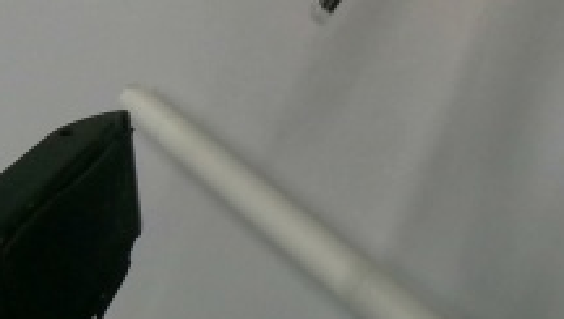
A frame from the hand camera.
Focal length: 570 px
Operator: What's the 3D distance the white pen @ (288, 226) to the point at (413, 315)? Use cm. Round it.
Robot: ~4 centimetres.
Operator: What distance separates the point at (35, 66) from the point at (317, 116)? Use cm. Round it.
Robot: ~15 centimetres.
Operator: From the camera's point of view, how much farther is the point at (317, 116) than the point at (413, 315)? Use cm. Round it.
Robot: ~4 centimetres.
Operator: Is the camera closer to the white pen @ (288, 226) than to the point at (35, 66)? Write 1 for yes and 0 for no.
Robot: 1
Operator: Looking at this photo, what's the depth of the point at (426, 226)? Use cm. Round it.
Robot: ~15 centimetres.
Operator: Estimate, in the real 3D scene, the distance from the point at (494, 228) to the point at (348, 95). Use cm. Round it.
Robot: ~6 centimetres.
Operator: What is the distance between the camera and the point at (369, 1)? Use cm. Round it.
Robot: ~19 centimetres.
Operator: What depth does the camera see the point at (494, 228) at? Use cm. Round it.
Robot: ~14 centimetres.
